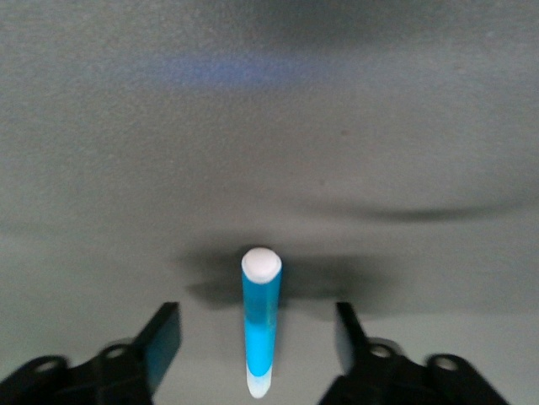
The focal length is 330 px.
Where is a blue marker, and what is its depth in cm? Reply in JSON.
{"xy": [261, 263], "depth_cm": 12.1}
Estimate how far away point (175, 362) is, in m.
0.211
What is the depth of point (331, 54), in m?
0.076
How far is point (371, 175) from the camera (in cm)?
9.7
